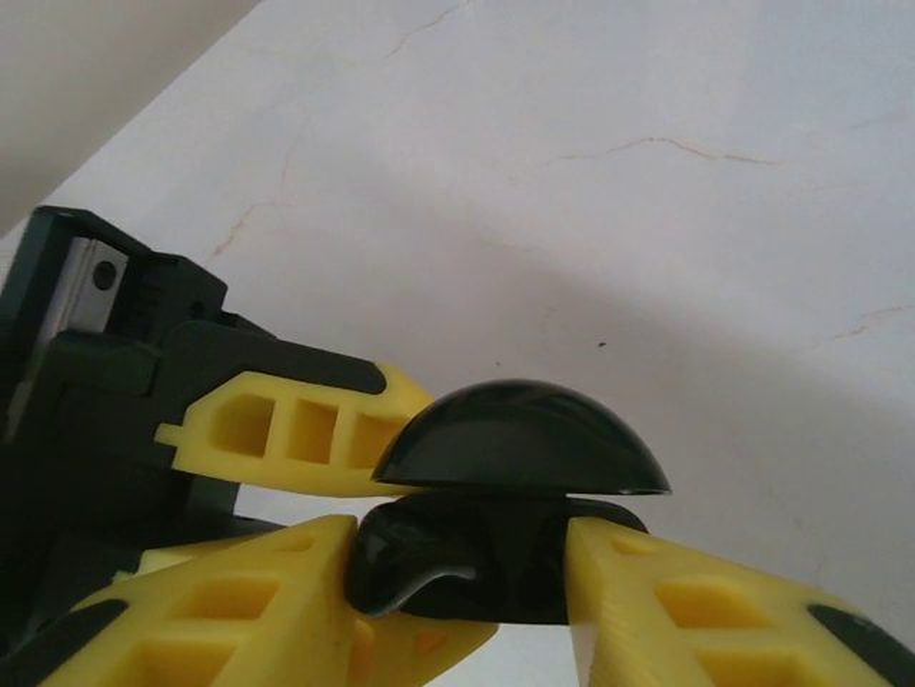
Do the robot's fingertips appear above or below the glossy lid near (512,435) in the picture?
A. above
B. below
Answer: B.
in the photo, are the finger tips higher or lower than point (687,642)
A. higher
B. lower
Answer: A.
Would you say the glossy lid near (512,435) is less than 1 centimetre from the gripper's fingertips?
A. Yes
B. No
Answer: B.
